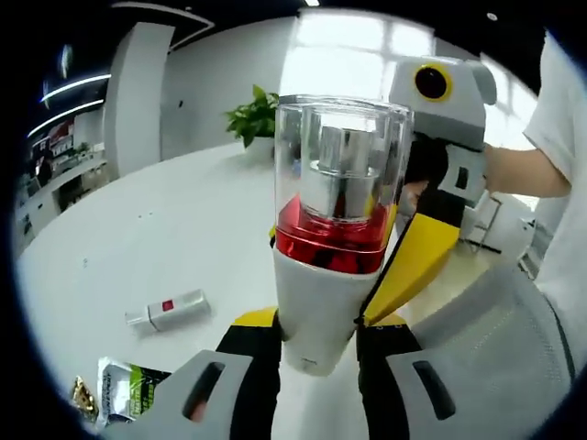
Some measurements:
1. Could you estimate how far the spot at pixel 161,323 is from the camera? Answer in cm. Round it.
Depth: 15 cm.
2. Who is nearer to the camera, the spot at pixel 189,324 or the spot at pixel 220,109?
The spot at pixel 189,324 sits closer.
3. Looking at this photo, what's the depth of the spot at pixel 170,334? Answer in cm. Round it.
16 cm.
4. From the camera's point of view, is the spot at pixel 187,83 more than 100 cm away?
Yes
5. i need the depth for the spot at pixel 327,316
Answer in cm. Round it.
Maybe 7 cm.
6. Distance of the spot at pixel 187,110 from the lens? Answer in cm. Round it.
Approximately 200 cm.
